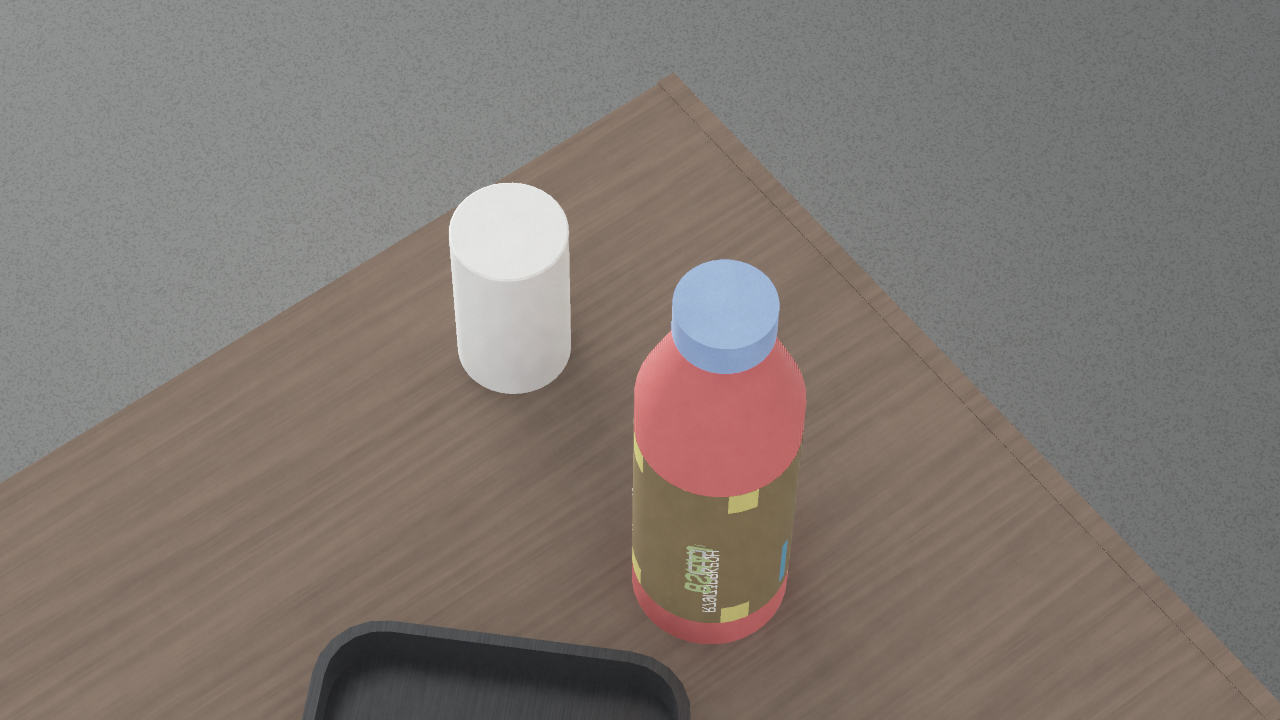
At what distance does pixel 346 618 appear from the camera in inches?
37.93

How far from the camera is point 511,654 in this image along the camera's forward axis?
37.07 inches

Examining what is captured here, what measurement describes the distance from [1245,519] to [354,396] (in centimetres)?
95.3

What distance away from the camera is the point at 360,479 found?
991 millimetres

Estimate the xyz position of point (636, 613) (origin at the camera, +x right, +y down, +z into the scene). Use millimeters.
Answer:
(-1, 82, 965)

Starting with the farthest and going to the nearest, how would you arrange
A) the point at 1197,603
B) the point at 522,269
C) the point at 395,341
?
the point at 1197,603 > the point at 395,341 > the point at 522,269

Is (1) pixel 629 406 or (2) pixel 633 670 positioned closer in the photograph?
(2) pixel 633 670

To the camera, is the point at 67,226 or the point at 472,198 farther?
the point at 67,226

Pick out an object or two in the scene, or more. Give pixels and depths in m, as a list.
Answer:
- cylinder (511, 287): 0.953 m

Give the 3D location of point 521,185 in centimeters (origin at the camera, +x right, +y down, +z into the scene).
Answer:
(-3.8, -5.7, 96.9)

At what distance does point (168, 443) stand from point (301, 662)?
95 millimetres

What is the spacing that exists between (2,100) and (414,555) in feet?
3.621

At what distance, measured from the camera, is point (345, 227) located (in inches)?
76.50

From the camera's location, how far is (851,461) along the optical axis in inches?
39.22

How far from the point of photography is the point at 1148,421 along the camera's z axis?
6.137 ft

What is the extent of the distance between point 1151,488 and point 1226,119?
29.3cm

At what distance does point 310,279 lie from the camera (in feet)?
6.303

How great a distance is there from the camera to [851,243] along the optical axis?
194.0 centimetres
